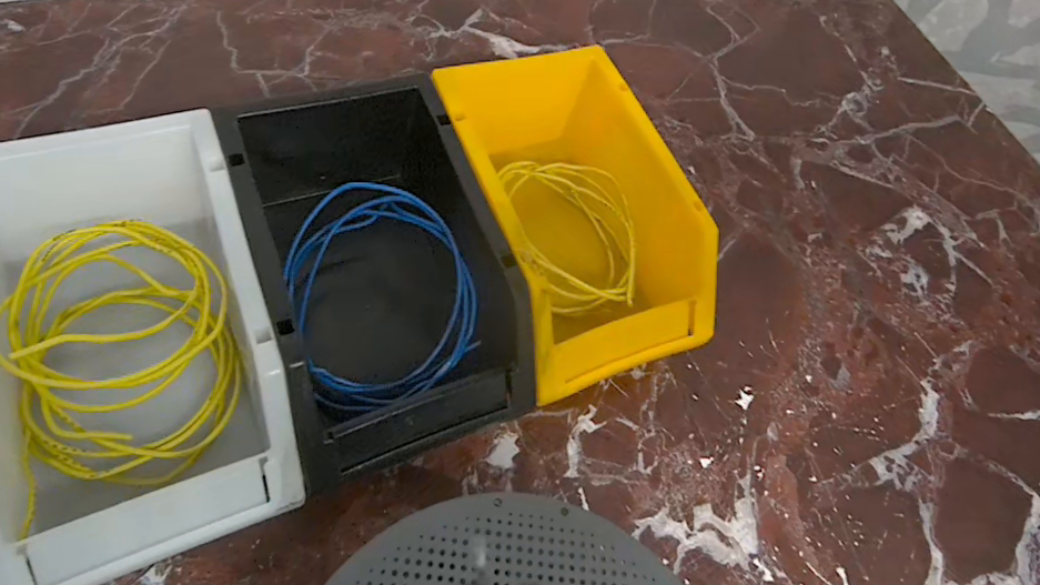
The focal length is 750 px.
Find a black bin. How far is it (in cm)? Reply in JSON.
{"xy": [356, 134], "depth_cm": 43.2}
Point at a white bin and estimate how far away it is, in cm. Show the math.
Pixel: (9, 194)
Edges: (34, 137), (150, 562)
Size in pixels = √((150 − 34)² + (562 − 137)²) = 441 px
Physical size ≈ 18.7 cm
Depth = focal length × physical size / size in pixels = 750 × 18.7 / 441 = 31.8 cm
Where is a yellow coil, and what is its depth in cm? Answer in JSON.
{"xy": [90, 453], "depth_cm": 34.1}
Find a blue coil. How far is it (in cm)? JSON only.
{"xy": [386, 203], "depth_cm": 41.2}
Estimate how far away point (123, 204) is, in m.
0.386
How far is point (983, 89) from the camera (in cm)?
76.4
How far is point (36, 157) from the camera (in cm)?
34.8
